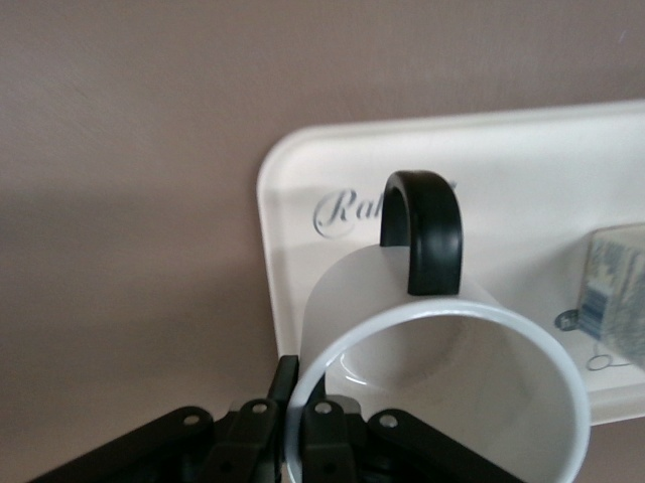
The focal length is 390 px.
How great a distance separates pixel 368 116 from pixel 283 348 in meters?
0.147

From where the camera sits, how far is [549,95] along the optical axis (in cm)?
22.9

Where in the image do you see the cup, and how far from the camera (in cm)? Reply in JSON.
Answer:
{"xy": [443, 393], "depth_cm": 18.8}

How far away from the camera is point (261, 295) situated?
23.8cm

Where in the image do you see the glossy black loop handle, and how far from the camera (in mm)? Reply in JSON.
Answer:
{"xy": [428, 226], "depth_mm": 115}

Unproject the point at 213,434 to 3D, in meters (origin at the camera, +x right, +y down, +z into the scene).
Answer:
(-0.032, 0.054, 0.112)

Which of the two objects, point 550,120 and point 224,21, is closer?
point 224,21

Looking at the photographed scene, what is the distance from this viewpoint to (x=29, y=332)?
0.742 ft

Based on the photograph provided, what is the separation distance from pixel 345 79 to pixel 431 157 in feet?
0.216

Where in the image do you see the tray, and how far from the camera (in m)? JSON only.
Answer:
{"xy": [293, 192], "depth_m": 0.221}

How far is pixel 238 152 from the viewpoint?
0.216 metres

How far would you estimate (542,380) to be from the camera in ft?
0.449

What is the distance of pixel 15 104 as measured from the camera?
19.7cm

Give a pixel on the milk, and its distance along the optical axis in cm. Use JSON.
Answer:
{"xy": [615, 292], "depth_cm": 23.1}

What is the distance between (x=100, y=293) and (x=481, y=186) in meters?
0.234

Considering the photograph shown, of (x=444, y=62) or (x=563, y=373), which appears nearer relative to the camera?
(x=563, y=373)

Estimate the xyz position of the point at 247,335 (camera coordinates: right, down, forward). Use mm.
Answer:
(-49, 56, 243)

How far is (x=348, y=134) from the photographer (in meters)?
0.216

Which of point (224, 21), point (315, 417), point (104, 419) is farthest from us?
point (104, 419)

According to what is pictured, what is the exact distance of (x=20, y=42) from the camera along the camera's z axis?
0.191 metres

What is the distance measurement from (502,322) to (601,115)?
193 millimetres
